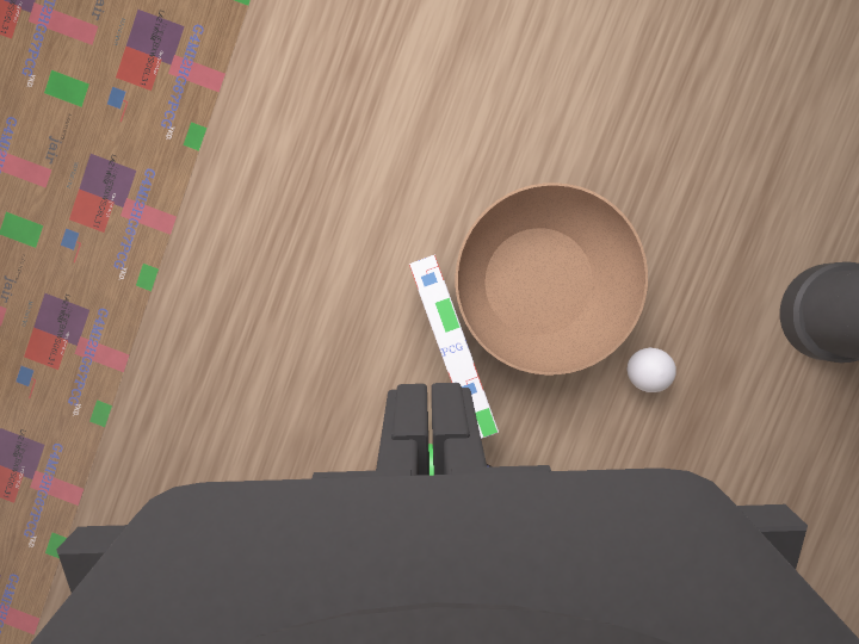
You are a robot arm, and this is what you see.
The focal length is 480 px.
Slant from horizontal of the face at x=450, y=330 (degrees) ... 0 deg
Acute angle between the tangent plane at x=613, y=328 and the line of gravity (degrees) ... 23 deg
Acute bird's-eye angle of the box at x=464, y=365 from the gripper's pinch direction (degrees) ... 72 deg
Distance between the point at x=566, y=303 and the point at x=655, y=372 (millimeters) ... 96 mm
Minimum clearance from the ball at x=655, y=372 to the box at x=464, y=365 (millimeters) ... 128 mm
